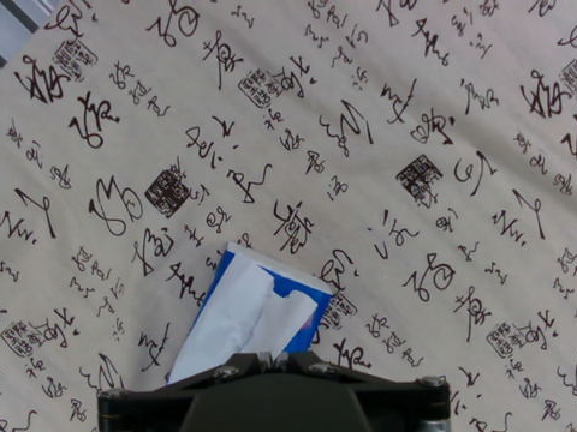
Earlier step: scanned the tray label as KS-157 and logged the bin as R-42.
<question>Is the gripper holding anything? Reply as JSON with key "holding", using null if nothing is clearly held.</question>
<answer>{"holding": null}</answer>
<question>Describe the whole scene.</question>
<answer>A blue and white pack lies on a pale cloth covered in dark calligraphy-style characters and square stamp-like marks. Part of a black gripper is visible at the bottom edge, in front of the pack.</answer>
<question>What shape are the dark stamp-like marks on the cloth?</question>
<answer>Roughly square</answer>
<question>I want to know how far the surface at [323, 174] is from the camera. Measure in millimeters. Answer in JSON.</question>
<answer>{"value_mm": 467}</answer>
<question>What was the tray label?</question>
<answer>KS-157</answer>
<question>Please tell me the depth of the surface at [491, 19] as seen from the camera. Measure in millimeters. Answer in JSON.</question>
<answer>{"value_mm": 464}</answer>
